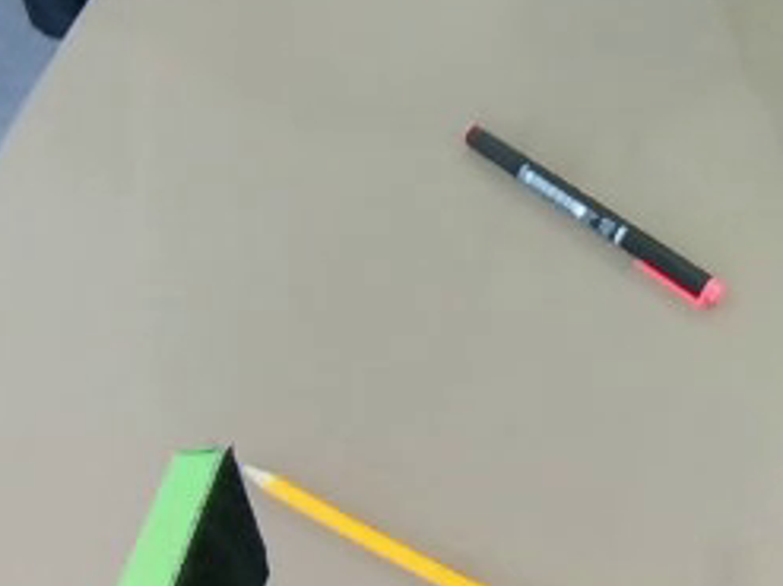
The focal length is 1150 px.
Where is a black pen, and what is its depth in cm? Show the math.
Location: (679, 273)
Edge pixels: (467, 138), (717, 299)
Span in pixels = √((717 − 467)² + (299 − 138)²) = 297 px
Actual span ≈ 13.3 cm
Distance from the camera = focal length × actual span ÷ span in pixels = 1150 × 13.3 ÷ 297 = 51.5 cm
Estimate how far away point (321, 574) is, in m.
0.446
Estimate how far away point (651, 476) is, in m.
0.448
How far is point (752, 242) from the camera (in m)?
0.485
